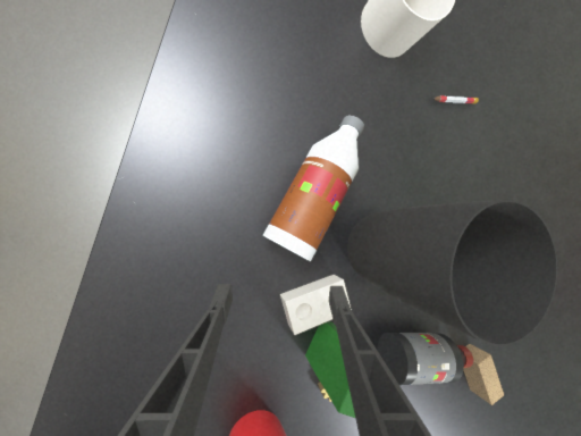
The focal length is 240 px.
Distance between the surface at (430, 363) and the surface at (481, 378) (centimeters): 15
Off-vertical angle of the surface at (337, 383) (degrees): 0
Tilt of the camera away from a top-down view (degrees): 15
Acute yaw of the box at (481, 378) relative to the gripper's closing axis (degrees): 66
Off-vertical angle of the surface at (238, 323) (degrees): 90
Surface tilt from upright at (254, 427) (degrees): 5
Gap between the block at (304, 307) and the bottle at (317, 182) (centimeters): 4
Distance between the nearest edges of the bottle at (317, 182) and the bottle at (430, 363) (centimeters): 17
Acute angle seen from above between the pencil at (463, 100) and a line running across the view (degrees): 5
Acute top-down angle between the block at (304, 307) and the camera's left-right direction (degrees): 16
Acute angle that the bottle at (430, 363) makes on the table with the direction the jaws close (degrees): 6
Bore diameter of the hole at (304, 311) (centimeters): 2
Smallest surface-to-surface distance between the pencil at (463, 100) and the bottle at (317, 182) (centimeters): 16
